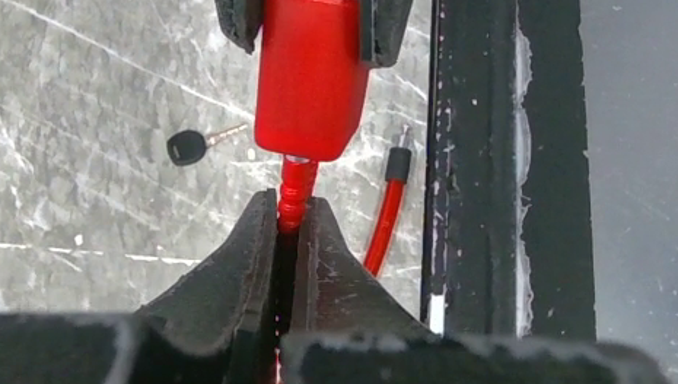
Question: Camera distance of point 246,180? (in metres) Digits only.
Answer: 0.480

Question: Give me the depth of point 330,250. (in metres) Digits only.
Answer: 0.106

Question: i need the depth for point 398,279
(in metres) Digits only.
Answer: 0.467

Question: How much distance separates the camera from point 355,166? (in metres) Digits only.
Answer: 0.483

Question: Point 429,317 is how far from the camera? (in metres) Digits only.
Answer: 0.462

